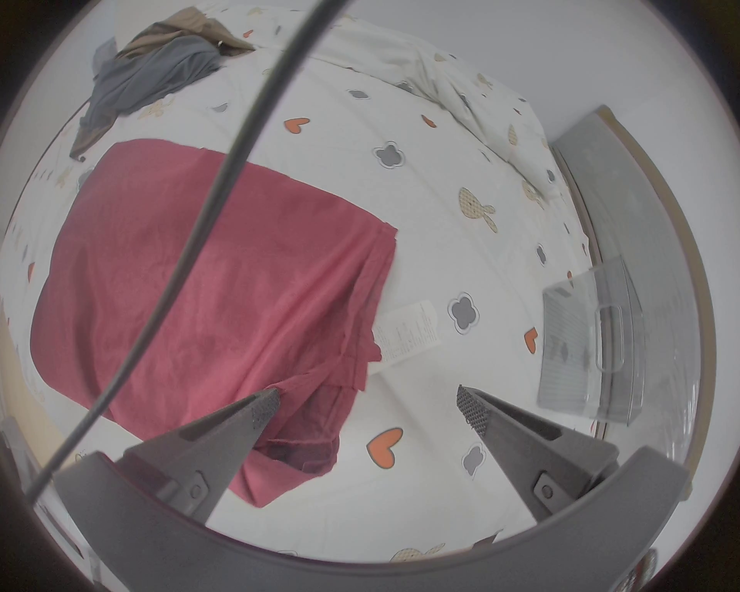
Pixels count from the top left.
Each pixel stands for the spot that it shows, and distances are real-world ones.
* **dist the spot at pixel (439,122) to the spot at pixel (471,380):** 0.464 m.
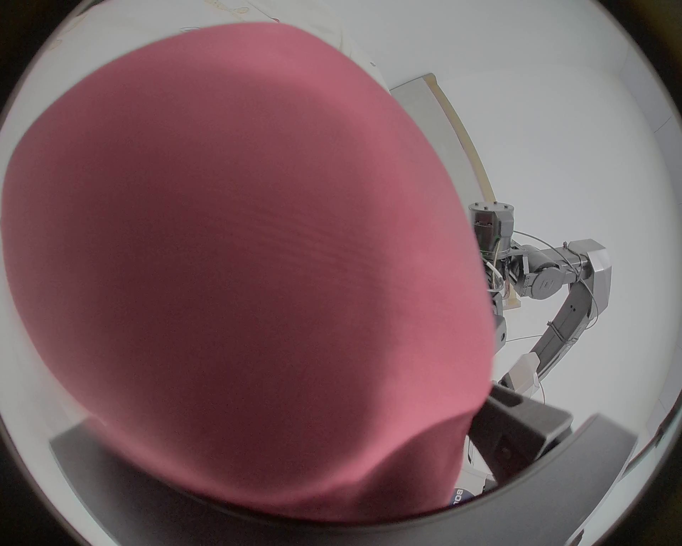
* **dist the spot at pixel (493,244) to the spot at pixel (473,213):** 0.042 m.
